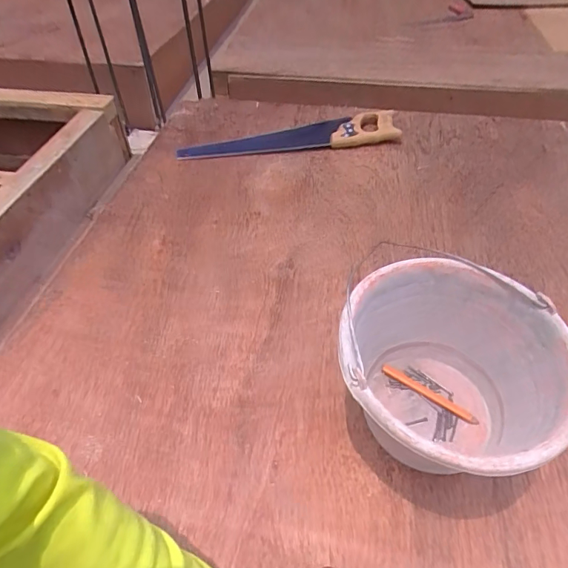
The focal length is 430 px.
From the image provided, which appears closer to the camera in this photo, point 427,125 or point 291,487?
point 291,487

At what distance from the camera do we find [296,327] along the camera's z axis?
66.3 cm

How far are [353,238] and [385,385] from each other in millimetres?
307

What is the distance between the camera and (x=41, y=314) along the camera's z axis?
0.68 m

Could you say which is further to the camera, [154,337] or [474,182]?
[474,182]

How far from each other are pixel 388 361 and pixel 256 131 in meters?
0.70

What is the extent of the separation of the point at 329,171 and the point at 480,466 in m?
0.72

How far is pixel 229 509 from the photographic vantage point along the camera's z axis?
1.622 feet

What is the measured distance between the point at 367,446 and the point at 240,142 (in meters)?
0.75

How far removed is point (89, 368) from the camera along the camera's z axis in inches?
24.07

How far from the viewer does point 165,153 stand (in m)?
0.98

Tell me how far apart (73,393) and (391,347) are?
0.44 meters

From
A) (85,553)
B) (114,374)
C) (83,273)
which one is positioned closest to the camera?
(85,553)

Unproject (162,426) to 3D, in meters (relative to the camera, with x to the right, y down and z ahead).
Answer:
(-0.158, 0.185, 0.559)

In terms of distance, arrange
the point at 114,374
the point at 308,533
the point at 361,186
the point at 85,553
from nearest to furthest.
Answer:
1. the point at 85,553
2. the point at 308,533
3. the point at 114,374
4. the point at 361,186

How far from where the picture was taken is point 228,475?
517mm

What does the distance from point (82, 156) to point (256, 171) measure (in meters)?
0.45

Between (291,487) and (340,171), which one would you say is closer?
(291,487)

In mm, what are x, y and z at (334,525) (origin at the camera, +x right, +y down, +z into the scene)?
(56, 271, 484)

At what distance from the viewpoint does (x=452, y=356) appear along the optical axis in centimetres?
58.6

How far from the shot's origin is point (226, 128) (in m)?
1.09

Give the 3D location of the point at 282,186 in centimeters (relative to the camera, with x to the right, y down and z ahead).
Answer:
(-0.2, -20.7, 91.6)

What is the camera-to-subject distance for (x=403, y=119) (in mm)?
1144
